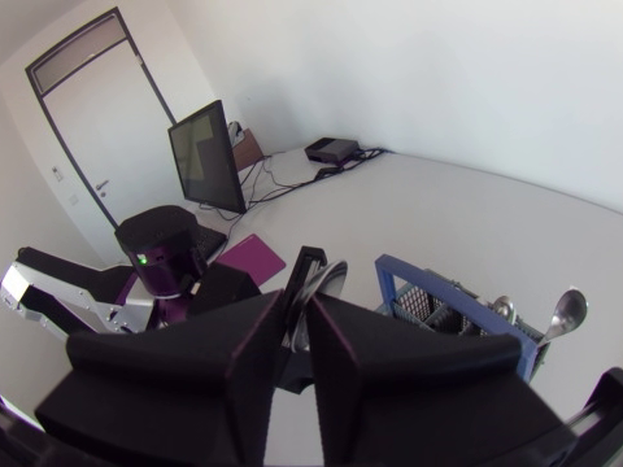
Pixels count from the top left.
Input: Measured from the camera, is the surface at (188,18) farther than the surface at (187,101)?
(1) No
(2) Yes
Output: (1)
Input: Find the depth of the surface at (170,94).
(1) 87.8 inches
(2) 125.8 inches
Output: (1)
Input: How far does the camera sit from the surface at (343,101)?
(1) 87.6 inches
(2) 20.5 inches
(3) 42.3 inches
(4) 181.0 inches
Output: (3)
